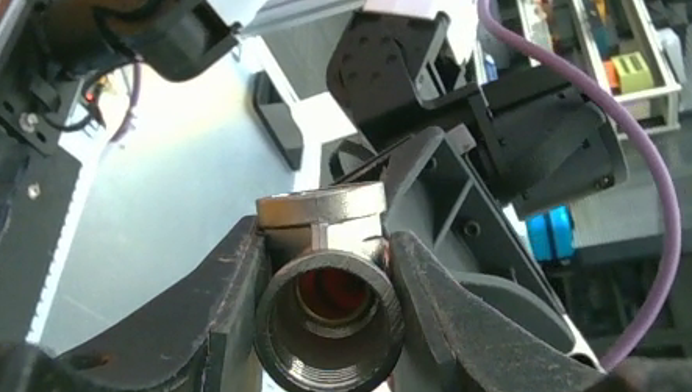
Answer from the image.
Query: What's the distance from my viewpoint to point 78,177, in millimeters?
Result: ~541 mm
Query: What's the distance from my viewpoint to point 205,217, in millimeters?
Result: ~733 mm
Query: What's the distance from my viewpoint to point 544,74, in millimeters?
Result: ~348 mm
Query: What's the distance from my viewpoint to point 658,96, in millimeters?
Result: ~4239 mm
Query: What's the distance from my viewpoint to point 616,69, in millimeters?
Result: ~4345 mm
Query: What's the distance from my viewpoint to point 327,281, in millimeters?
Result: ~123 mm
